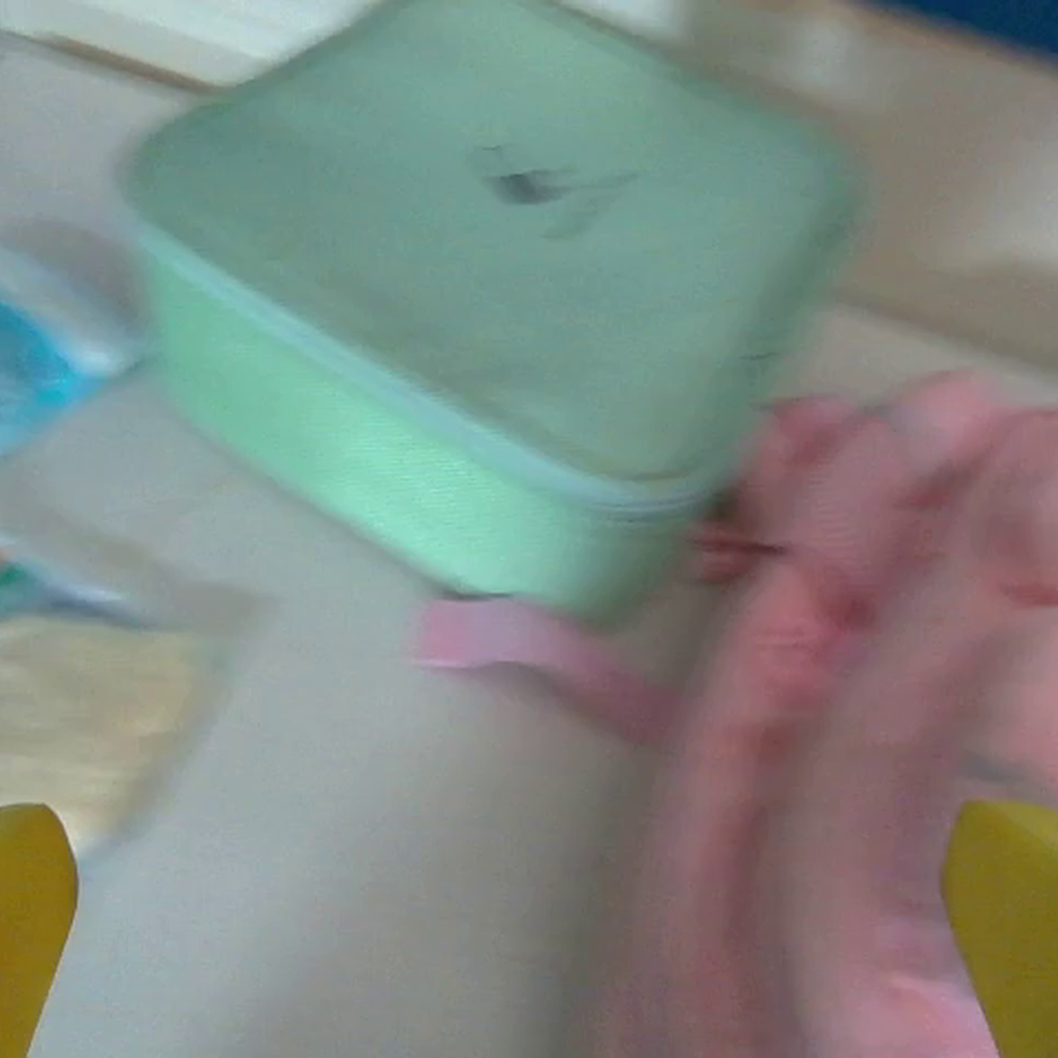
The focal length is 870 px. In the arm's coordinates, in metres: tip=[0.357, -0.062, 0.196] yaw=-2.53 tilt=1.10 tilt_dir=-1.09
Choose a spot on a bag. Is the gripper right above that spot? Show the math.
Bag: at (483, 270)
Where the gripper would land: (345, 1035)
Gap right in the picture: about 0.017 m
Gap up in the picture: about 0.212 m
Picture right, in the arm's axes = (cos(yaw), sin(yaw)) = (cos(-2.53), sin(-2.53)) = (-0.819, -0.574)
Picture up, in the arm's axes = (-sin(yaw), cos(yaw)) = (0.574, -0.819)
Move = gap right * picture right + gap up * picture up = 0.017 * (-0.819, -0.574) + 0.212 * (0.574, -0.819) = (0.108, -0.183) m
Goal = tip + move = (0.357, -0.062) + (0.108, -0.183) = (0.465, -0.245) m
Distance to move = sqrt(0.108^2 + (-0.183)^2) = 0.212 m
Lined up (within 0.02 m)? 0.212 >= 0.02, so no
